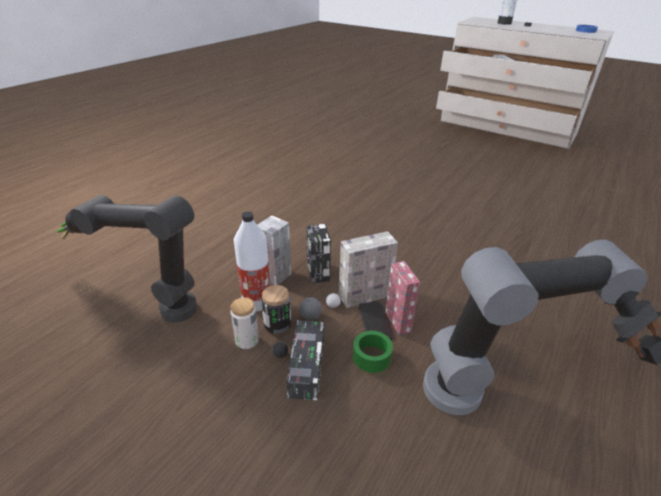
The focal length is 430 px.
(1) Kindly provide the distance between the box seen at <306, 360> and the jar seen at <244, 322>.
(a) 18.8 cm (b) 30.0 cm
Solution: (a) 18.8 cm
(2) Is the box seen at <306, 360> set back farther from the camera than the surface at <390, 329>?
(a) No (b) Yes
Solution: (a) No
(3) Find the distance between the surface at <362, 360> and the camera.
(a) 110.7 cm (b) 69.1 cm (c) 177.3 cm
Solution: (a) 110.7 cm
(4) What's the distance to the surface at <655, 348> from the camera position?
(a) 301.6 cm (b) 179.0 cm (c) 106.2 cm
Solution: (c) 106.2 cm
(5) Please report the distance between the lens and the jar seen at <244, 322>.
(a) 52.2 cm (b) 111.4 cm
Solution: (b) 111.4 cm
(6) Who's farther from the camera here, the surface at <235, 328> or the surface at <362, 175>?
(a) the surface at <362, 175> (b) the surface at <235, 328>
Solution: (a) the surface at <362, 175>
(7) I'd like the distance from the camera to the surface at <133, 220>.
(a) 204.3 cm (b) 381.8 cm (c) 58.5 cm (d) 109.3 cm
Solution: (d) 109.3 cm
